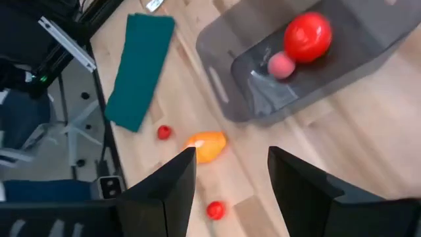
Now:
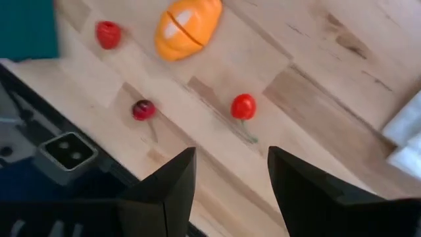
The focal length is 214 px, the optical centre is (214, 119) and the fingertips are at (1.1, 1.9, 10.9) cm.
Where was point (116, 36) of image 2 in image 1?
[167, 135]
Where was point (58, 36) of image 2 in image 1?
[142, 121]
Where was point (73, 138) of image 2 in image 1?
[116, 180]
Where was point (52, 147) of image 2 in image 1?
[103, 181]
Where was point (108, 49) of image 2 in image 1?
[160, 139]
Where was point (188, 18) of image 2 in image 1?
[200, 145]
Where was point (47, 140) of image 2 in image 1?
[104, 176]
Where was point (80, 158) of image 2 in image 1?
[113, 195]
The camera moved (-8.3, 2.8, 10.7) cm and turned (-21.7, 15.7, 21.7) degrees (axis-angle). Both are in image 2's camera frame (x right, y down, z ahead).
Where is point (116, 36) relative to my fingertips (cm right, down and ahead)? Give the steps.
In image 1: (167, 135)
Lens distortion: small
Corrected for the turn = (167, 135) rotated by (21.7, -15.7, -21.7) degrees = (93, 82)
Disparity in y = 82 - 36 = 46 px
Pixels from centre = 82 - 119 = -37 px
Depth = (focal length * move down - pixels from centre * move ahead) / disparity = (214 * 2.8 - (-37) * 10.7) / 46 = (599.2 - (-395.9)) / 46 = 995.1 / 46 = 21.6 cm
Right of the camera = (x - centre x) * depth / focal length = (116 - 214) * 21.6 / 214 = -9.9 cm
Down from the camera = (y - centre y) * depth / focal length = (36 - 119) * 21.6 / 214 = -8.4 cm
Offset = (right, down, depth) - fingertips = (-9.9, -8.4, 21.6) - (1.1, 1.9, 10.9) = (-11.0, -10.3, 10.7) cm
If I closed now, would that point be between the fingertips? no
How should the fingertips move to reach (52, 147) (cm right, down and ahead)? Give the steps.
In image 1: (103, 181)
Lens distortion: small
Corrected for the turn = (103, 181) rotated by (21.7, -15.7, -21.7) degrees = (50, 155)
Disparity in y = 155 - 147 = 8 px, too small to triangulate
Estimated depth ≈ 22.5 cm
Right of the camera ≈ -17.3 cm
Down from the camera ≈ 3.0 cm
Offset = (right, down, depth) - fingertips = (-17.3, 3.0, 22.5) - (1.1, 1.9, 10.9) = (-18.4, 1.1, 11.6) cm
If I closed now, would that point be between the fingertips? no
